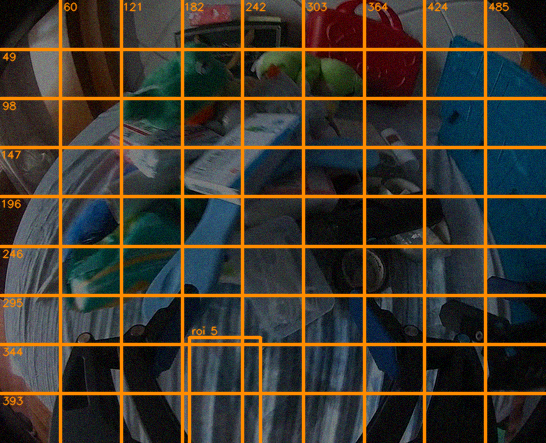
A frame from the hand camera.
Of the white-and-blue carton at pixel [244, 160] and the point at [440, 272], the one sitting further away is the point at [440, 272].
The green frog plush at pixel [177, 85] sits 16 cm from the camera.
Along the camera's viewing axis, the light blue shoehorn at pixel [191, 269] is 13 cm out.
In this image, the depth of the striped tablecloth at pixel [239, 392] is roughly 13 cm.
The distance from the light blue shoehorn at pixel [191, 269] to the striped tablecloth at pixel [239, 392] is 11 cm.
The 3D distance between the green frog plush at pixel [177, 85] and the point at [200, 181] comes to 12 cm.
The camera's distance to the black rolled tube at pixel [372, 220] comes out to 17 cm.
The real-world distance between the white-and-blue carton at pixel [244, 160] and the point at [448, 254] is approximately 23 cm.
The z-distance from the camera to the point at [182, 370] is 13 cm.
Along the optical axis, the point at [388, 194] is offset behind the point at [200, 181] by 4 cm.
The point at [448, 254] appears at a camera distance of 17 cm.
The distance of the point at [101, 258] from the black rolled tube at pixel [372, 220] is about 24 cm.
